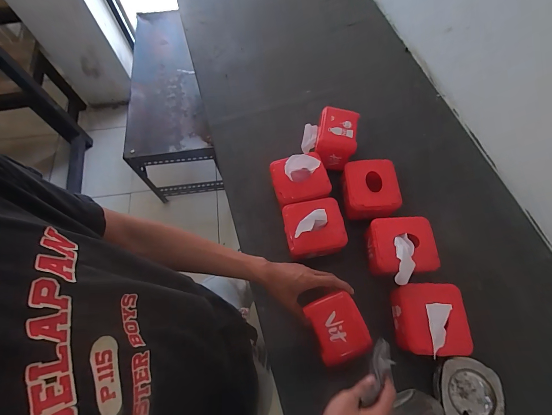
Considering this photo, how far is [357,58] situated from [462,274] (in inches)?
30.75

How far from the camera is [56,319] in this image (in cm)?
21.5

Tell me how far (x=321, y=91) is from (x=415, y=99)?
27.4 centimetres

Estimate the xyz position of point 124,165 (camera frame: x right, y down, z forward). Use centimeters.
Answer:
(-94.2, -26.1, 179.8)

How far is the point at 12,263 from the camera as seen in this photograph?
0.349m

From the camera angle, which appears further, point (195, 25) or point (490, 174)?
point (195, 25)

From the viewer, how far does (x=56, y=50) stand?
159.0 cm

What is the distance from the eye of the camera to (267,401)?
0.656m

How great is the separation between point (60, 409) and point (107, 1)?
7.144ft

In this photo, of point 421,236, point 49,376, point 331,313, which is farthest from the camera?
point 421,236

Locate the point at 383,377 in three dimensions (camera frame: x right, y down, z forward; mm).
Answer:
(157, 248, 425)

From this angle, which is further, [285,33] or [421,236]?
[285,33]

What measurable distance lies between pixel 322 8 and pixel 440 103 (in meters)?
0.627

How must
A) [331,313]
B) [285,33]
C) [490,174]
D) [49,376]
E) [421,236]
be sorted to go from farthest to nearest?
[285,33], [490,174], [421,236], [331,313], [49,376]

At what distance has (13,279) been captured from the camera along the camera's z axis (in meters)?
0.349

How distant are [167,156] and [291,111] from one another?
64.1 centimetres

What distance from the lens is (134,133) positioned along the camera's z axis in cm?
128.0

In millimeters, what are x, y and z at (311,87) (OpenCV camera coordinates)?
(107, -361, 872)

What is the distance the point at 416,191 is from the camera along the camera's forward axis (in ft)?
2.513

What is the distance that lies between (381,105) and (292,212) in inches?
18.10

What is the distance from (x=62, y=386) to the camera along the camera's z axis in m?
0.202

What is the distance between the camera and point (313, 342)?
0.632 m

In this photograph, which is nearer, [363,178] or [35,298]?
[35,298]
